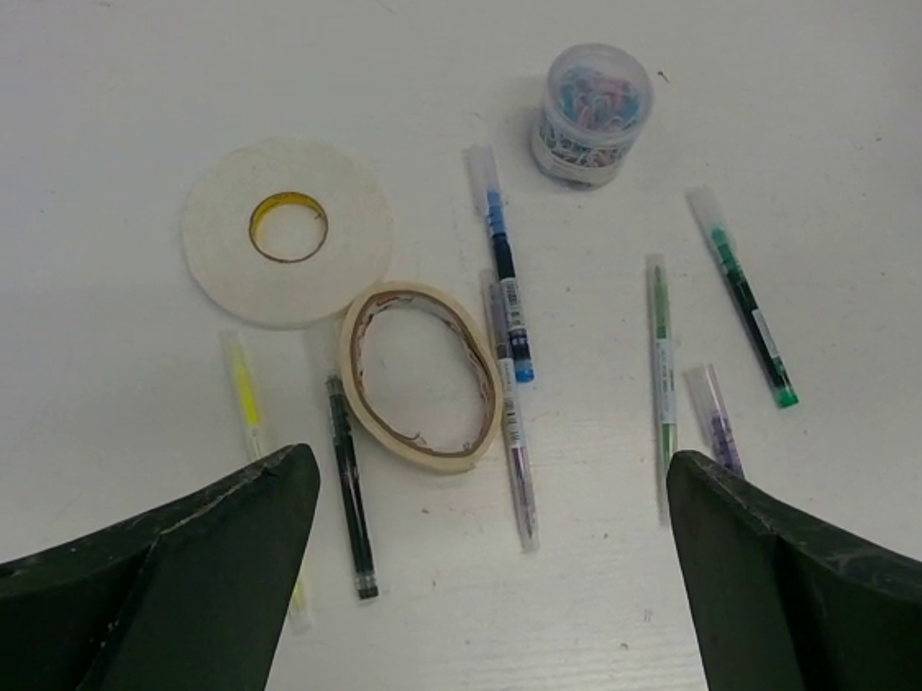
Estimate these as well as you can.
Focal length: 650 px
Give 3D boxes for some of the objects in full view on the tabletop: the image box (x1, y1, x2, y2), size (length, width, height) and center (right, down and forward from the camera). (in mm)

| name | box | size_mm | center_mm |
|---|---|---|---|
| clear plastic container | [532, 44, 653, 187] | [59, 56, 52] | [72, -125, 369] |

